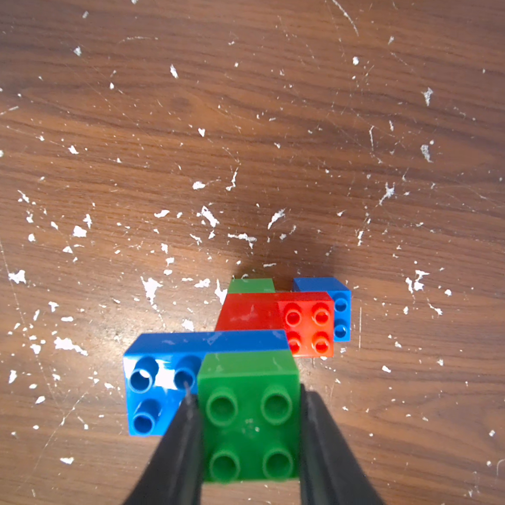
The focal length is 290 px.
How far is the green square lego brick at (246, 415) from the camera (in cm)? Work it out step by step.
Real size ≈ 2.8 cm
Edge pixels: (204, 418), (299, 413)
Apparent size = √((299 − 204)² + (418 − 413)²) = 95 px
Depth = focal length × real size / apparent size = 290 × 2.8 / 95 = 8.5 cm
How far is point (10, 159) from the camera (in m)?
0.221
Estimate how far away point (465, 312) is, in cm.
22.1
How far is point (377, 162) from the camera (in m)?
0.215
